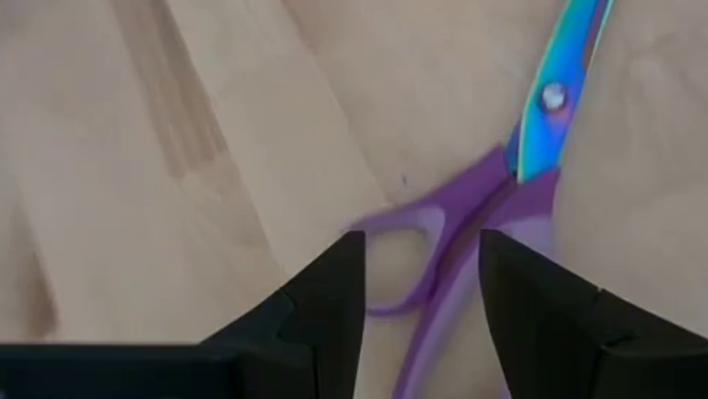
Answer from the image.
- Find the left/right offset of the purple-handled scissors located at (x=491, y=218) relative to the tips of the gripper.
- right: 27 millimetres
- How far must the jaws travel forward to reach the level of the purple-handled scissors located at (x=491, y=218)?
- 42 millimetres
